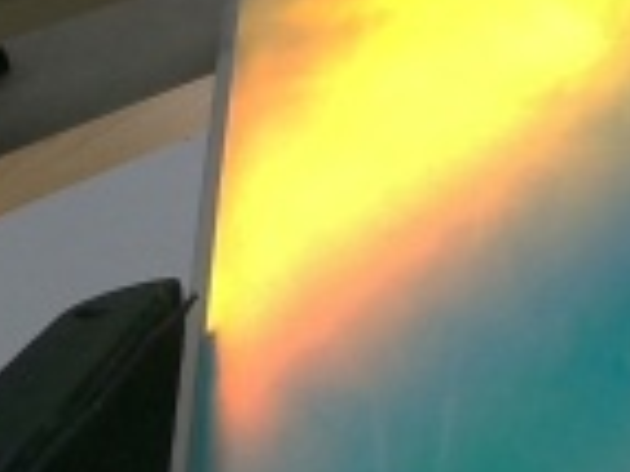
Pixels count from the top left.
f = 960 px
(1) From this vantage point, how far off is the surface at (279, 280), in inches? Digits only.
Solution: 3.5
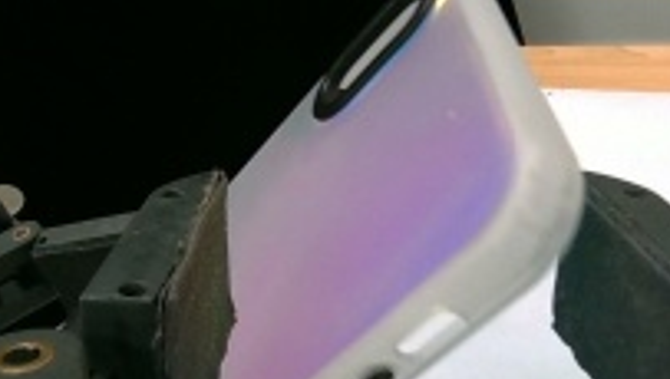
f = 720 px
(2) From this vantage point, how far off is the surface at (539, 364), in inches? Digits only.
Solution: 12.2
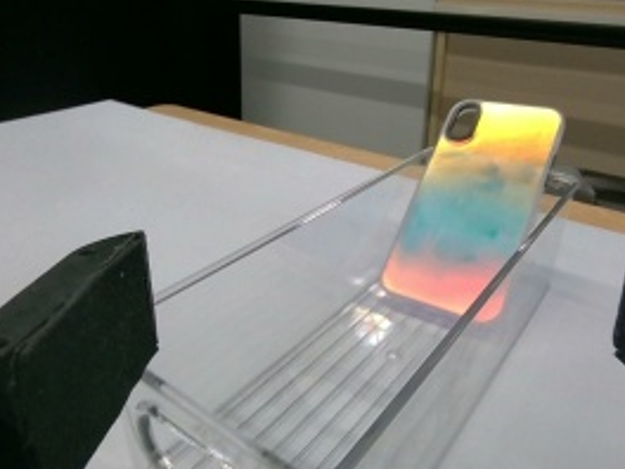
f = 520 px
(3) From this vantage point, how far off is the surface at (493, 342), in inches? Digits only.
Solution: 8.7
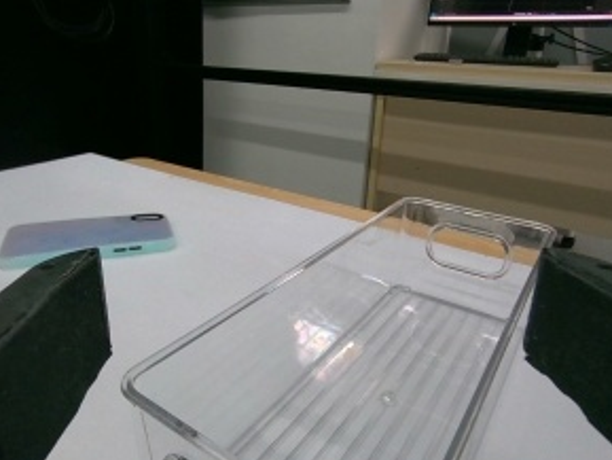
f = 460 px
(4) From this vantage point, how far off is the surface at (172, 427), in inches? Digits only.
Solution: 4.9
